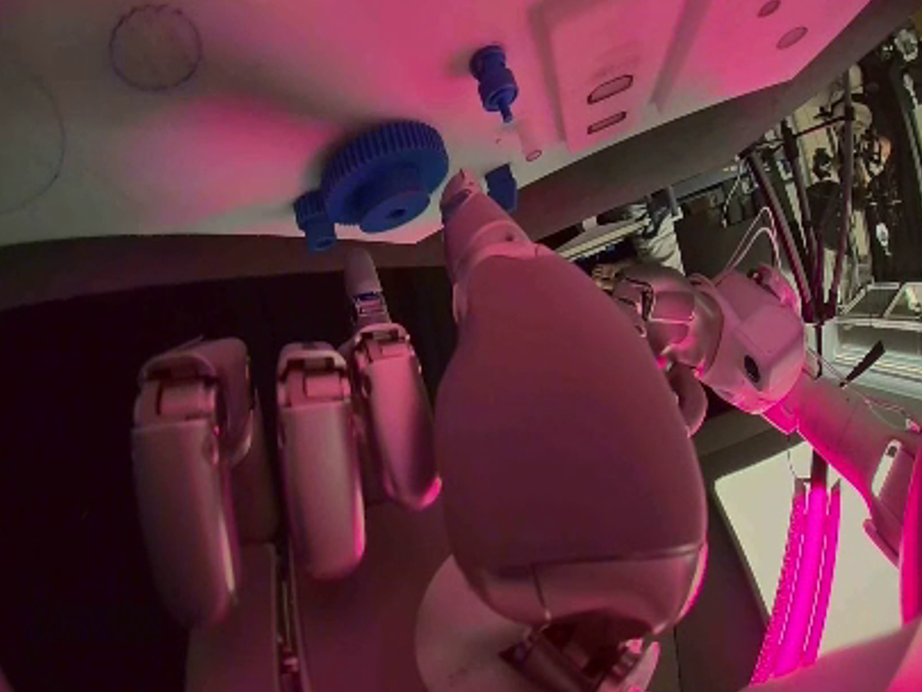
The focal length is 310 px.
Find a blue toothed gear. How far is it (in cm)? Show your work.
Position in the image: (385, 176)
Edge pixels: (327, 206), (443, 148)
Size in pixels = √((443 − 327)² + (206 − 148)²) = 130 px
True size ≈ 5.5 cm
Distance = focal length × true size / size in pixels = 310 × 5.5 / 130 = 13.1 cm
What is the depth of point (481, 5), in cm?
7.3
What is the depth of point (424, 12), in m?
0.07
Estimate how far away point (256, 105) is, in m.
0.08
